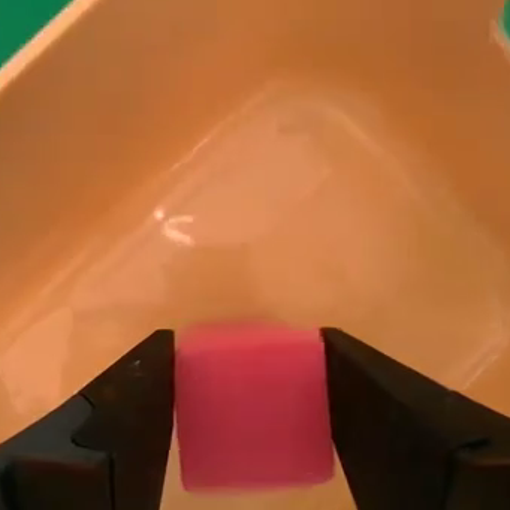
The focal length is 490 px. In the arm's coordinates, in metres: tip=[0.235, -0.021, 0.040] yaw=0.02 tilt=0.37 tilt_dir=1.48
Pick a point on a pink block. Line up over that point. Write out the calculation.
Pink block: at (249, 407)
Spot straight below the gripper: (241, 354)
Offset right in the image ≈ -0.001 m
Offset up in the image ≈ -0.007 m
Image right, in the arm's axes = (cos(yaw), sin(yaw)) = (cos(0.02), sin(0.02)) = (1.000, 0.020)
Image up, in the arm's axes = (-sin(yaw), cos(yaw)) = (-0.020, 1.000)
Move = offset right · image right + offset up · image up = -0.001 · (1.000, 0.020) + (-0.007) · (-0.020, 1.000) = (-0.001, -0.007) m
Target = tip + move = (0.235, -0.021) + (-0.001, -0.007) = (0.234, -0.028) m
Distance to move = √((-0.001)² + (-0.007)²) = 0.007 m
Already lined up (within 0.02 m)? 0.007 < 0.02, so yes
